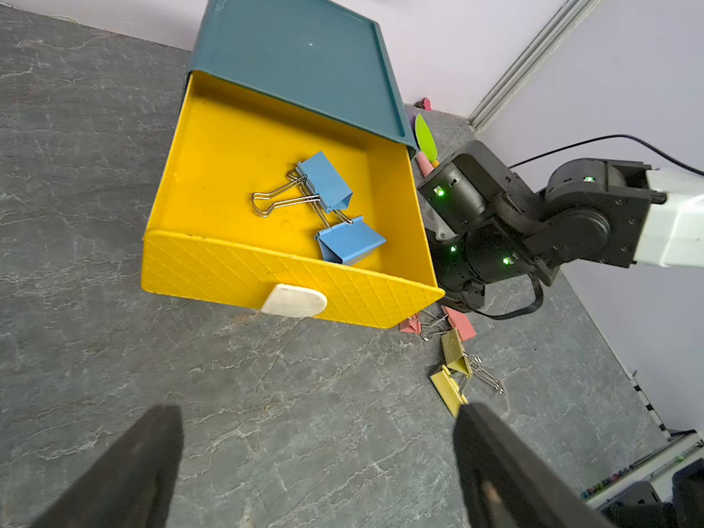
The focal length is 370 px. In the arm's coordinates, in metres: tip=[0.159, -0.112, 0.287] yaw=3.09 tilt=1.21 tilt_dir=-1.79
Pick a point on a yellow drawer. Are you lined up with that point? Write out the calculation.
Yellow drawer: at (218, 253)
Where the gripper would land if it went straight down: (166, 507)
Error right in the image ≈ -0.023 m, after correcting for the viewing angle (in raw pixels, the point is right of the landing spot)
Error up in the image ≈ 0.088 m
Image right, in the arm's axes = (cos(yaw), sin(yaw)) = (cos(3.09), sin(3.09)) = (-0.999, 0.052)
Image up, in the arm's axes = (-sin(yaw), cos(yaw)) = (-0.052, -0.999)
Move = error right × image right + error up × image up = -0.023 × (-0.999, 0.052) + 0.088 × (-0.052, -0.999) = (0.018, -0.089) m
Target = tip + move = (0.159, -0.112) + (0.018, -0.089) = (0.177, -0.201) m
Length of the move = √(0.018² + (-0.089)²) = 0.091 m
Lined up (within 0.02 m)? 0.091 ≥ 0.02, so no
